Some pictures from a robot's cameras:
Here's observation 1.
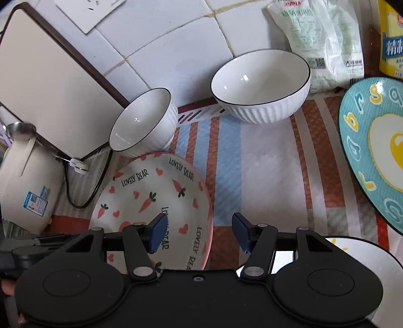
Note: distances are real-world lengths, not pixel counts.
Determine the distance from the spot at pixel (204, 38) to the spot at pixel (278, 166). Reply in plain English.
Looks like 7.4 in.

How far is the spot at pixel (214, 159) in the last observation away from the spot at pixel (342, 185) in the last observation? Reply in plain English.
roughly 6.3 in

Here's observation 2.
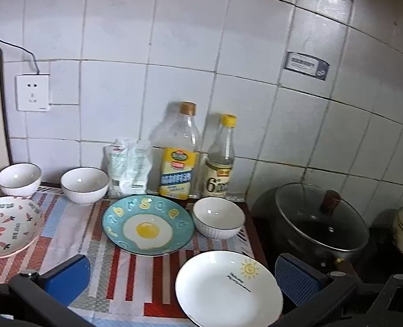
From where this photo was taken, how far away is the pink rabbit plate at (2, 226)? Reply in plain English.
Estimated at 20.3 in.

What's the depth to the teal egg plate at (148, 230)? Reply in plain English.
It's 24.3 in away.

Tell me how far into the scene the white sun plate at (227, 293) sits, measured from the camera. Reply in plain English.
Close to 19.4 in.

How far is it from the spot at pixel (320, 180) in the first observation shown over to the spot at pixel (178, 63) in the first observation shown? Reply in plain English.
It's about 9.6 in.

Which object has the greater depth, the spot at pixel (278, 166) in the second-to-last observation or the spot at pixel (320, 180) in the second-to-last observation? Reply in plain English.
It's the spot at pixel (278, 166) in the second-to-last observation.

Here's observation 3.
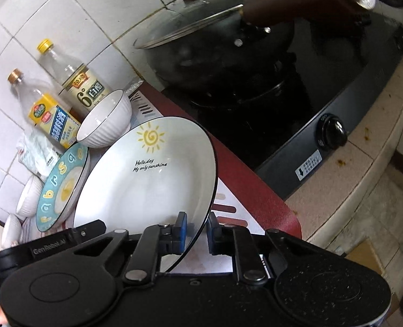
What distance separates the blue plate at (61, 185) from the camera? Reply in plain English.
About 14.6 in from the camera.

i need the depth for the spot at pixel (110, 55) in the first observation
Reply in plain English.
It's roughly 8.8 in from the lens.

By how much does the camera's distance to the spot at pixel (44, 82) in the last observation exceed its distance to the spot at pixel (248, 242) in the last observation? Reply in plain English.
Just about 8.5 in.

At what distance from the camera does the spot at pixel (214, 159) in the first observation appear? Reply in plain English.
The spot at pixel (214, 159) in the first observation sits about 9.5 in away.

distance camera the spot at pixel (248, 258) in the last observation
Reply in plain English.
Estimated at 2.6 in.

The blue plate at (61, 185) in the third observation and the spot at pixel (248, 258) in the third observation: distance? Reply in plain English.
~17.7 in

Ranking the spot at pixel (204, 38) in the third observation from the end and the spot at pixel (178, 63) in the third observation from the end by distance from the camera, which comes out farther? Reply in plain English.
The spot at pixel (178, 63) in the third observation from the end is the more distant one.

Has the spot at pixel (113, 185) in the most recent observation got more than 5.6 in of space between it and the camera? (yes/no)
yes

